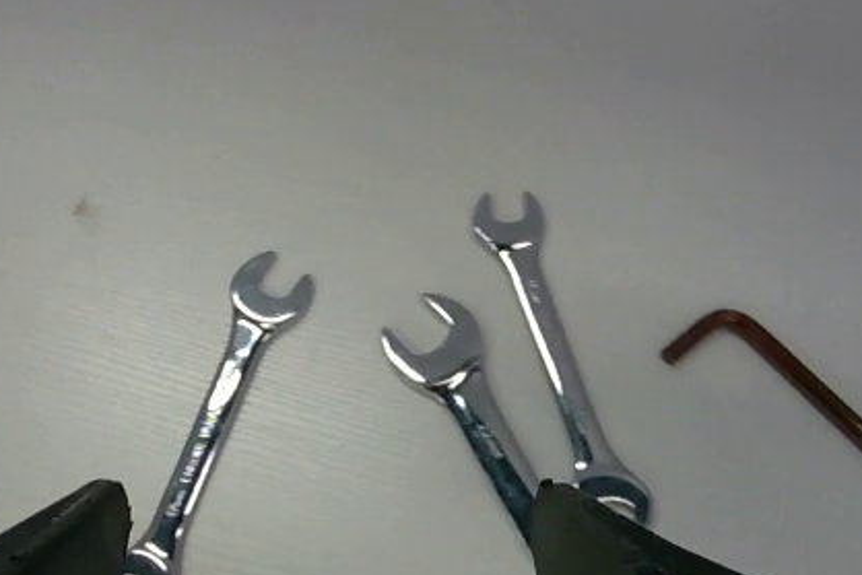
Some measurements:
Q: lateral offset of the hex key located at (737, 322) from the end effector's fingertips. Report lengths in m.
0.178 m to the right
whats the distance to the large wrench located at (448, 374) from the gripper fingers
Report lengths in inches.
approx. 8.7 in
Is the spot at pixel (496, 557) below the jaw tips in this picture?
yes
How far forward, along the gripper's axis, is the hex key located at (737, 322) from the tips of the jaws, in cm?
approx. 17.0 cm
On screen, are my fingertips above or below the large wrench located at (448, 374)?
below
